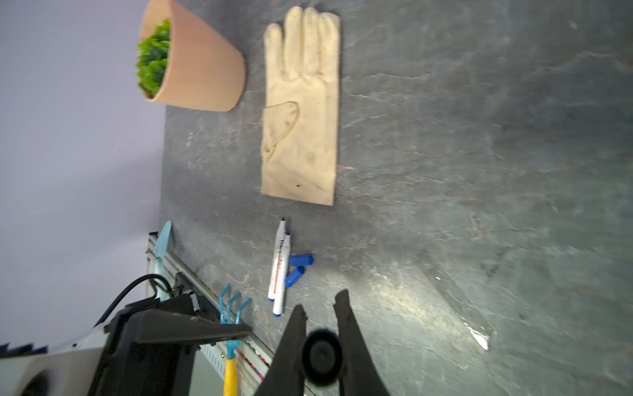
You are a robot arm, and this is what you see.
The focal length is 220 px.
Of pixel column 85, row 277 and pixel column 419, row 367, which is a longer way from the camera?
Pixel column 85, row 277.
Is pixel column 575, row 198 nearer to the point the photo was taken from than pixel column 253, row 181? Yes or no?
yes
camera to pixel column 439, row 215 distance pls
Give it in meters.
Its depth is about 0.214 meters.
